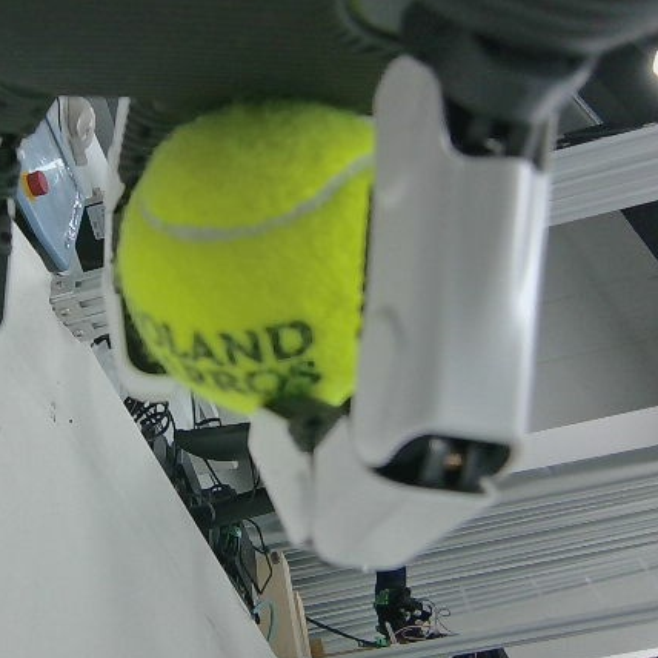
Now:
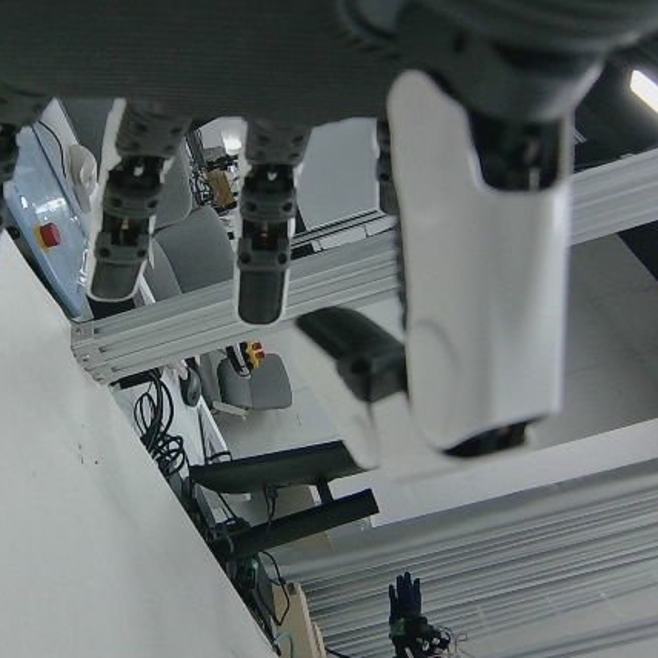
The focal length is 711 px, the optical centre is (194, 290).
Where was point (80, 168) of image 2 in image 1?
[77, 118]
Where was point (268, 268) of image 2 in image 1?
moved
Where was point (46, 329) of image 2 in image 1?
[23, 279]
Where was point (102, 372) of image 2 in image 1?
[82, 328]
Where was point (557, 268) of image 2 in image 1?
moved
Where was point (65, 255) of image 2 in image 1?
[54, 207]
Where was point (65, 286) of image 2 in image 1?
[51, 239]
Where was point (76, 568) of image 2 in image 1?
[40, 529]
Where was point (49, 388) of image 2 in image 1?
[23, 341]
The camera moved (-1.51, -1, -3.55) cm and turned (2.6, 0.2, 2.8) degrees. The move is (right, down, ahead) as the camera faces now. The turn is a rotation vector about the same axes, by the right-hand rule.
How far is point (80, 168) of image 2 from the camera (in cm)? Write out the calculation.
In image 1: (77, 118)
Lens distortion: small
Corrected for the turn = (77, 118) rotated by (-2.6, -0.2, -2.8) degrees = (68, 158)
Disparity in x = 68 - 80 = -12 px
Pixels from centre = 68 - 194 = -126 px
Depth = (focal length * move right - pixels from centre * move ahead) / disparity = (711 * (-1.51) - (-126) * (-3.55)) / (-12) = (-1073.61 - 447.3) / (-12) = -1520.91 / (-12) = 126.7 cm
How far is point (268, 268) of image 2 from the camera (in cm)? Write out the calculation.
In image 1: it moved, so can't triangulate
Depth by eye: about 22.4 cm
